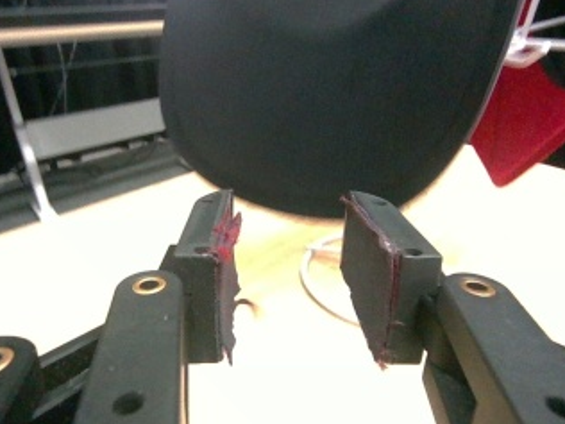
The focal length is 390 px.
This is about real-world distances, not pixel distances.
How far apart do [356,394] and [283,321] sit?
78mm

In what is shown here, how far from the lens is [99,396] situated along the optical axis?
0.047m

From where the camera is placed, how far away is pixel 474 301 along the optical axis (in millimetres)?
69

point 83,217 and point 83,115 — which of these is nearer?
point 83,217

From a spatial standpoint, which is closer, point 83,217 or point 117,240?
point 117,240

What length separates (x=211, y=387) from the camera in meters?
0.253

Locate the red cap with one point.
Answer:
[537, 122]

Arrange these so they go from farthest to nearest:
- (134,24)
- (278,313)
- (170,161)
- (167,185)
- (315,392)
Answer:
(170,161) > (134,24) > (167,185) > (278,313) > (315,392)

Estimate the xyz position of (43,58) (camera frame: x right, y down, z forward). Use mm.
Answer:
(-1047, -675, 1618)

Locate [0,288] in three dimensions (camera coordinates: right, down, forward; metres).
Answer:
(-0.250, 0.069, 0.325)

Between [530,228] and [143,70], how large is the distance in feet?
6.477

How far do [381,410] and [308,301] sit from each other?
0.104m

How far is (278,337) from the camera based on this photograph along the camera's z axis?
293mm

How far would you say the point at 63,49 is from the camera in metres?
1.655

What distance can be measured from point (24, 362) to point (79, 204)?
180.7 centimetres

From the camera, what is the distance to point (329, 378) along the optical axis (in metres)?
0.264

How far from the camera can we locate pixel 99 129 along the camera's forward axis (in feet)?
5.295

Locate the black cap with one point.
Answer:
(331, 95)

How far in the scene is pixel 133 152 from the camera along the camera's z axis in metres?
2.169
